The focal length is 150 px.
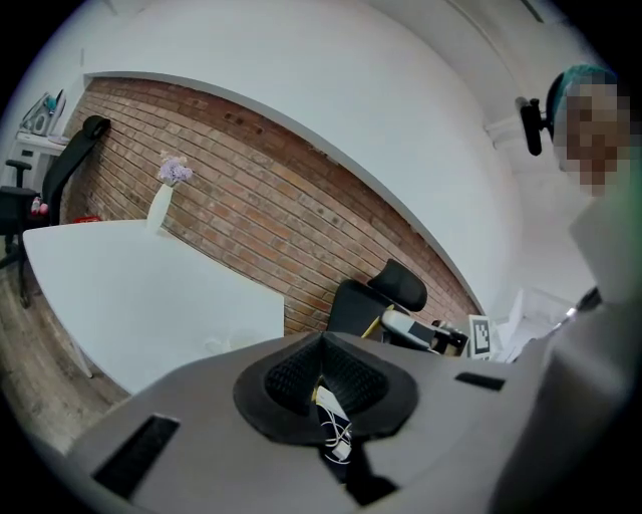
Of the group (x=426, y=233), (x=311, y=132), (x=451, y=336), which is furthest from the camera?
(x=426, y=233)

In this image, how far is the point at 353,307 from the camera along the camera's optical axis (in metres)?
0.715

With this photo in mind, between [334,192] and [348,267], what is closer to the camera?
[334,192]

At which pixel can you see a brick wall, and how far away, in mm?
[301, 231], 703 mm

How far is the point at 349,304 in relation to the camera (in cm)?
70.9

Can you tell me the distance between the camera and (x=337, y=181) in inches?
27.16

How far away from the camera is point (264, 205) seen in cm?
64.1

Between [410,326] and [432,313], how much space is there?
1.269 m

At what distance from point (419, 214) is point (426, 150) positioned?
1.212 feet

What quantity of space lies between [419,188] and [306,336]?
0.845m

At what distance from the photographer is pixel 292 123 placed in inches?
19.51

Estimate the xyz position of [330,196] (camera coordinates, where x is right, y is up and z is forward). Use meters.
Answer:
(0.042, 0.291, 0.699)

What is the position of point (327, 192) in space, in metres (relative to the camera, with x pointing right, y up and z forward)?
(0.028, 0.309, 0.692)

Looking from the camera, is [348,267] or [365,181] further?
[348,267]

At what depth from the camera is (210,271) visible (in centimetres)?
54.2

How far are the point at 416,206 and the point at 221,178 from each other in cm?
94.1

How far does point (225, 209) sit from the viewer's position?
0.604 meters

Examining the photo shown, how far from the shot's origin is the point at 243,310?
18.40 inches
